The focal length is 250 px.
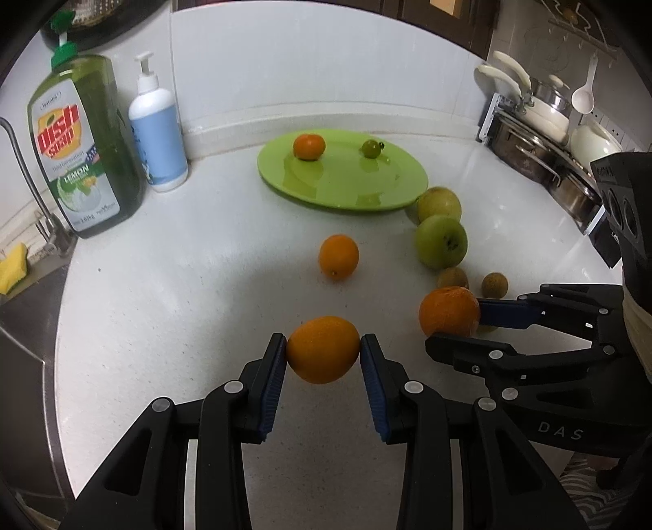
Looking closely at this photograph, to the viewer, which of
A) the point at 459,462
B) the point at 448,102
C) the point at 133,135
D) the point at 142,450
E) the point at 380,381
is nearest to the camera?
the point at 142,450

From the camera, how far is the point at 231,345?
16.2 centimetres

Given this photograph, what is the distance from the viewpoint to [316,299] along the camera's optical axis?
0.628ft

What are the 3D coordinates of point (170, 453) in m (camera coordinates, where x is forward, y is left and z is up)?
(0.049, 0.044, -0.052)

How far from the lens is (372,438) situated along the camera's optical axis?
13.1 centimetres

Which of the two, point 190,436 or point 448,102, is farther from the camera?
point 448,102

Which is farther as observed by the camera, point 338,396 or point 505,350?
point 338,396

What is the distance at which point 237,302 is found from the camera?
18.4 centimetres

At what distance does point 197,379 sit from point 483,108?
83.6cm

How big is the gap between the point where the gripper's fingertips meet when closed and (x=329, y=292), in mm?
70

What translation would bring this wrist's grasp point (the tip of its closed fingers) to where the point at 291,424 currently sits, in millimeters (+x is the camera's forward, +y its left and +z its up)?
(4, 19, -56)

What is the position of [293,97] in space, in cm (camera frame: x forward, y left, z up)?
(32.8, 4.7, 29.0)

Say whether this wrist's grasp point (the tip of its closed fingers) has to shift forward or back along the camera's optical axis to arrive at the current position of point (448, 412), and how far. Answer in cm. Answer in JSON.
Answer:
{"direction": "back", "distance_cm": 6.3}

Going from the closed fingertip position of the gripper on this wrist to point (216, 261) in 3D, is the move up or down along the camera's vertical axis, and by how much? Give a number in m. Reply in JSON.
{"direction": "up", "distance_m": 0.049}

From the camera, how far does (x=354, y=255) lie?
191 mm

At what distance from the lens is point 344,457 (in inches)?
4.84

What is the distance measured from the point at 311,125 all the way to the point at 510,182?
1.400 ft

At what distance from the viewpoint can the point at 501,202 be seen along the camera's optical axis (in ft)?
1.085

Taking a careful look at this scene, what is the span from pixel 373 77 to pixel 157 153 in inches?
14.91

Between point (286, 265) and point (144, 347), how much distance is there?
0.447ft

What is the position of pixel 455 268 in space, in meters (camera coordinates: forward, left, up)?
(0.189, -0.111, 0.007)

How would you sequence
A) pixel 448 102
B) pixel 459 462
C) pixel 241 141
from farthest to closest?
pixel 448 102 > pixel 241 141 > pixel 459 462

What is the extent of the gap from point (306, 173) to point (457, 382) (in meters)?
0.278

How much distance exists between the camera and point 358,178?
298mm

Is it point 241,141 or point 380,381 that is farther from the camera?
point 241,141

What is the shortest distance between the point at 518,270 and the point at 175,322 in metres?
0.360

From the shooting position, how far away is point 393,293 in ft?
0.656
